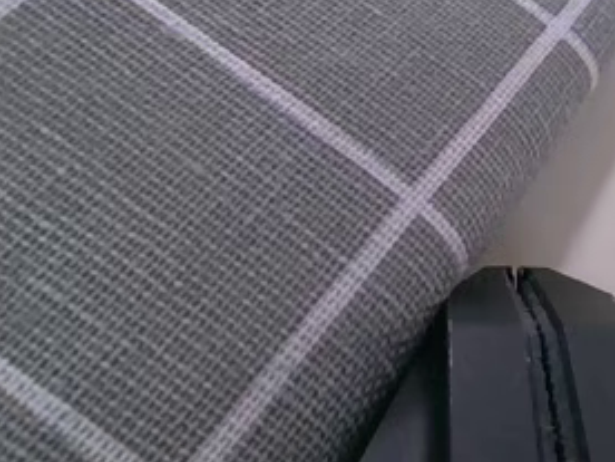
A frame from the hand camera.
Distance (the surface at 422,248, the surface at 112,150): 3cm
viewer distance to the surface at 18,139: 8cm
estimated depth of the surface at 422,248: 8cm
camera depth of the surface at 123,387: 7cm
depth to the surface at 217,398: 7cm
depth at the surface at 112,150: 8cm
